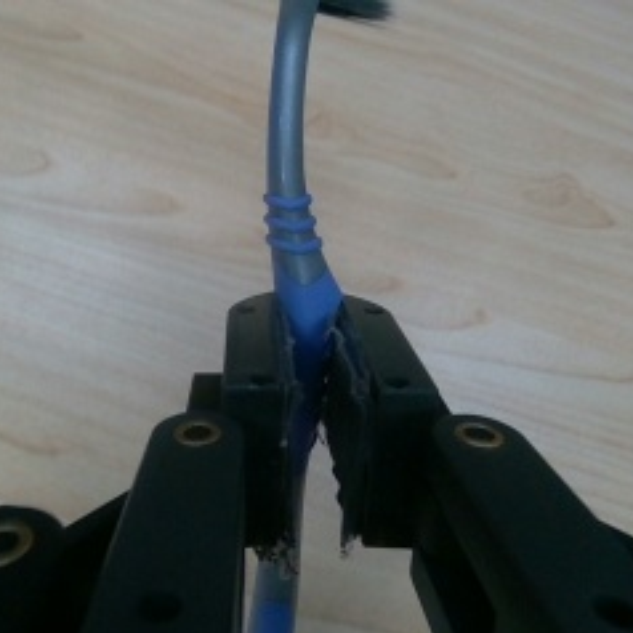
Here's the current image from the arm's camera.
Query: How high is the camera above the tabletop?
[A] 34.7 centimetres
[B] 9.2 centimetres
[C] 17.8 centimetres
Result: C
